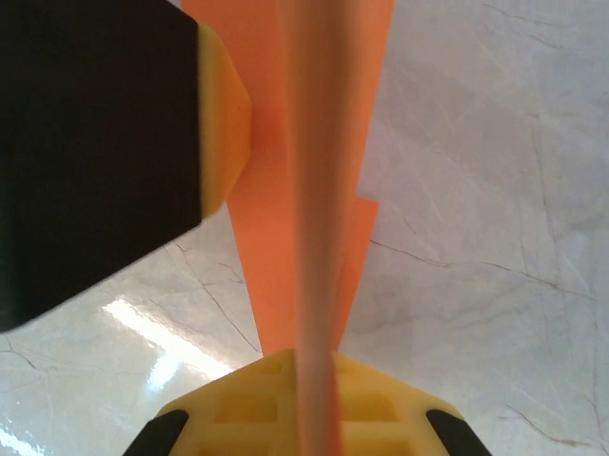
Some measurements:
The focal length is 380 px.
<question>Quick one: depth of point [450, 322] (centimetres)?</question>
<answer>13.0</answer>
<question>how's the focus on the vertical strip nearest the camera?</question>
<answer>Blurry, out of focus.</answer>
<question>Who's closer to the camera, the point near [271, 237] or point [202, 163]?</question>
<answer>point [202, 163]</answer>
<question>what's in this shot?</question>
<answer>A close view of flat orange material on a grey marbled surface, with a blurry vertical strip in front, a black and yellow object at the left and yellow gripper parts at the bottom.</answer>
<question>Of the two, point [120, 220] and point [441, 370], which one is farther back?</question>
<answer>point [441, 370]</answer>
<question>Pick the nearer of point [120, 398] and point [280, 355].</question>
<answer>point [280, 355]</answer>
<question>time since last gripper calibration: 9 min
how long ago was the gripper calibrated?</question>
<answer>It was calibrated 9 minutes ago.</answer>
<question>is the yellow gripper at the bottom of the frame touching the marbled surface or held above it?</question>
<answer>It looks to be held above the surface.</answer>
